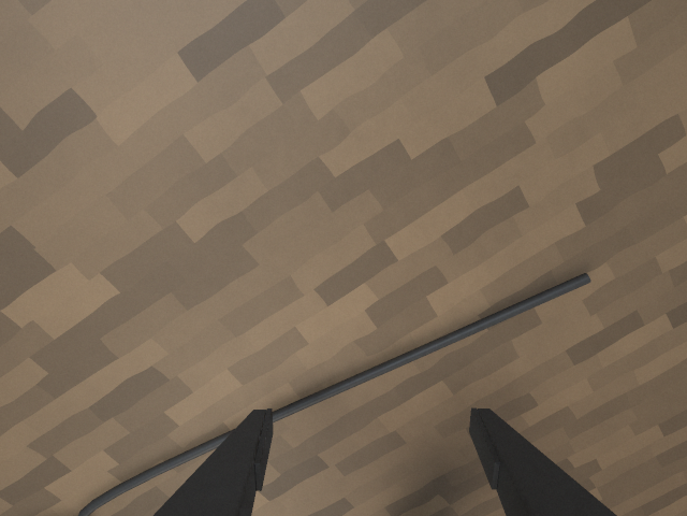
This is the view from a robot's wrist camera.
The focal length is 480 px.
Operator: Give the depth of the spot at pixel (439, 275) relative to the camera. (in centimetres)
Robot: I'd estimate 18.1 cm.
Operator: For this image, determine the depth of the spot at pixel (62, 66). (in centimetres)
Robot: Somewhere near 14.0 cm.
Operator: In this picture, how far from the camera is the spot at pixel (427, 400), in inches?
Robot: The spot at pixel (427, 400) sits about 8.0 in away.
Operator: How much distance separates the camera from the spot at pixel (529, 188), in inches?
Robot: Depth: 6.7 in.
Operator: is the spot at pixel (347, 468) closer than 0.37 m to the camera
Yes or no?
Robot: yes
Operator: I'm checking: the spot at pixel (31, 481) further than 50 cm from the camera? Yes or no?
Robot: no
